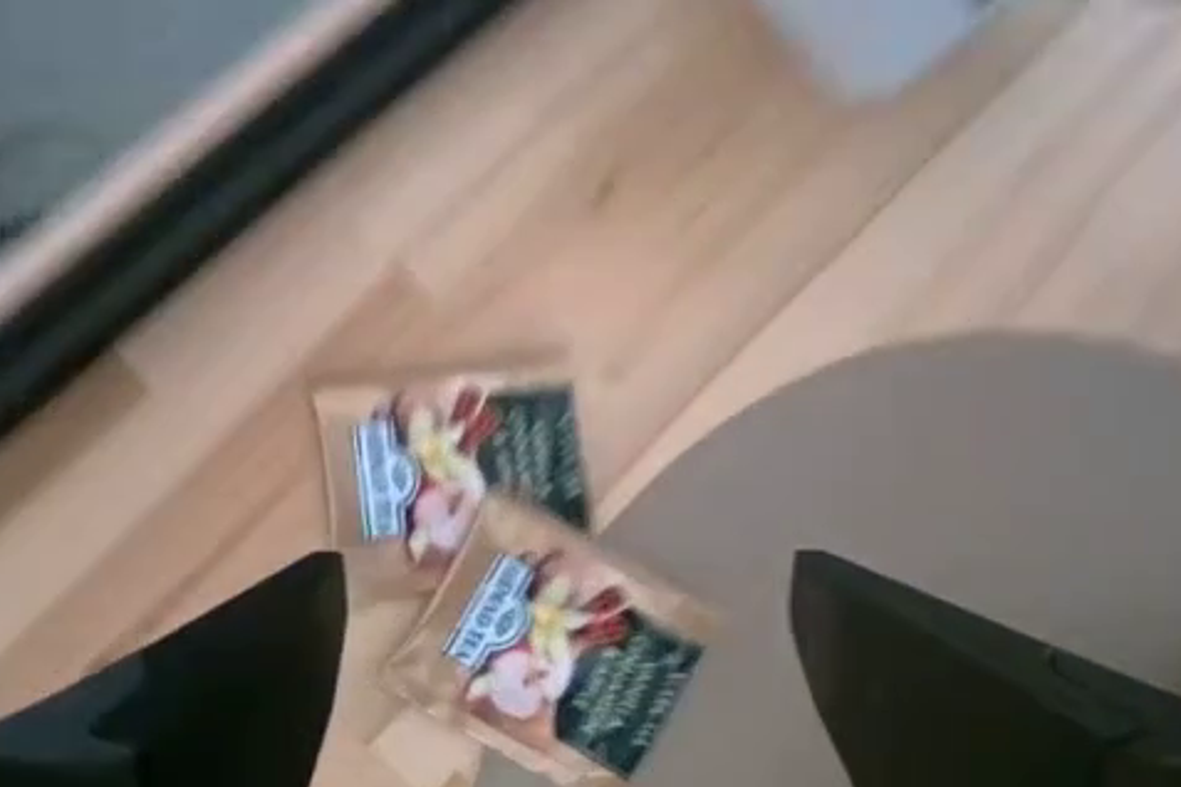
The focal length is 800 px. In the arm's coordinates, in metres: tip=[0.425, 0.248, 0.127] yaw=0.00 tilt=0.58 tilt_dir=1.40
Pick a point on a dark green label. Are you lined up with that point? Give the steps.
Dark green label: pixel (531, 454)
Going straight down, the gripper lands at: (491, 614)
Gap right in the image: about 0.011 m
Gap up in the image: about 0.046 m
Image right, in the arm's axes = (cos(yaw), sin(yaw)) = (cos(0.00), sin(0.00)) = (1.000, 0.000)
Image up, in the arm's axes = (-sin(yaw), cos(yaw)) = (0.000, 1.000)
Move = gap right * image right + gap up * image up = 0.011 * (1.000, 0.000) + 0.046 * (0.000, 1.000) = (0.011, 0.046) m
Goal = tip + move = (0.425, 0.248) + (0.011, 0.046) = (0.436, 0.294) m
Distance to move = sqrt(0.011^2 + 0.046^2) = 0.047 m
Lined up (within 0.02 m)? 0.047 >= 0.02, so no
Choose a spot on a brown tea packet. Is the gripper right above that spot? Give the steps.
Brown tea packet: pixel (548, 657)
Going straight down, the gripper lands at: (491, 614)
Gap right in the image: about 0.016 m
Gap up in the image: about -0.012 m
Image right, in the arm's axes = (cos(yaw), sin(yaw)) = (cos(0.00), sin(0.00)) = (1.000, 0.000)
Image up, in the arm's axes = (-sin(yaw), cos(yaw)) = (0.000, 1.000)
Move = gap right * image right + gap up * image up = 0.016 * (1.000, 0.000) + (-0.012) * (0.000, 1.000) = (0.016, -0.012) m
Goal = tip + move = (0.425, 0.248) + (0.016, -0.012) = (0.441, 0.236) m
Distance to move = sqrt(0.016^2 + (-0.012)^2) = 0.02000 m
Lined up (within 0.02 m)? 0.02000 >= 0.02, so no
